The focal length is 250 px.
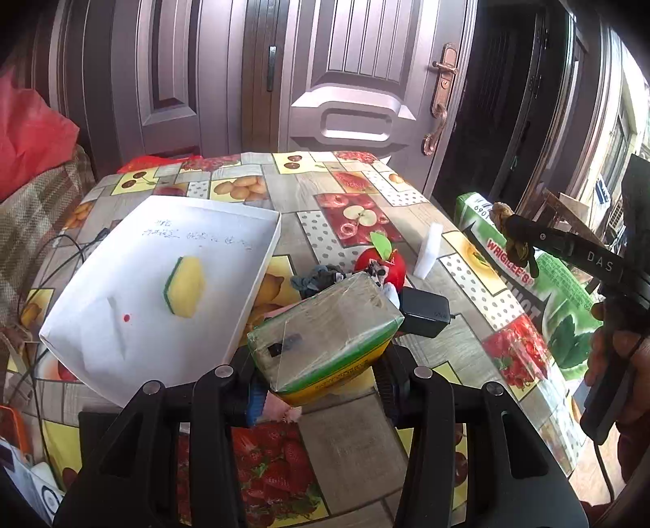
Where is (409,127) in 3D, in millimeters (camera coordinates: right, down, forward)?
(367, -580, 888)

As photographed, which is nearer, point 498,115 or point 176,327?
point 176,327

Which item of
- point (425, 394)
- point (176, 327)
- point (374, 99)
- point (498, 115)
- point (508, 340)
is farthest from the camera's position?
point (498, 115)

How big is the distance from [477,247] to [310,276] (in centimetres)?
58.9

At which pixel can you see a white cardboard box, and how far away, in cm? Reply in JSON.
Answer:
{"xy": [121, 325], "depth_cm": 22.4}

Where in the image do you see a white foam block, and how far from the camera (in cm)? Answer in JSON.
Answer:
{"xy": [428, 252], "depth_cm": 32.7}

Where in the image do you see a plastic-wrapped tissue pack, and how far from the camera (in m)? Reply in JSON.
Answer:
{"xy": [325, 331], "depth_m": 0.078}

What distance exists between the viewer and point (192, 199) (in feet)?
1.18

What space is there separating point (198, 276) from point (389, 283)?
0.714 ft

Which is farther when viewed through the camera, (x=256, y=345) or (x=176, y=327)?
(x=176, y=327)

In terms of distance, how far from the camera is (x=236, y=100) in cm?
64.2

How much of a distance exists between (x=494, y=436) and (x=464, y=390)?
25mm

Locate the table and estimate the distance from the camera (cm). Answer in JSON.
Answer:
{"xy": [353, 442], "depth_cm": 18.5}

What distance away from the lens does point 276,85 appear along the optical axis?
1.871 ft

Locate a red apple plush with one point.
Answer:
(384, 262)

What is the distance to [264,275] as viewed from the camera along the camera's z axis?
320mm

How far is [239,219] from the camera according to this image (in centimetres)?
36.7

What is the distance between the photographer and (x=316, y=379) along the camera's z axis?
7.4cm

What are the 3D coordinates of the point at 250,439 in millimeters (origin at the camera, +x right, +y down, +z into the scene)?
(-64, 154, 176)

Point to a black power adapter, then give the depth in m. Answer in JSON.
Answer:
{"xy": [427, 310], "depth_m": 0.266}

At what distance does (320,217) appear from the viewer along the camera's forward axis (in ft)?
1.42

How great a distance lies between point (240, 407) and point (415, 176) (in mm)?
1202

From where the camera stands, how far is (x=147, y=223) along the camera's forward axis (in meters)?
0.35
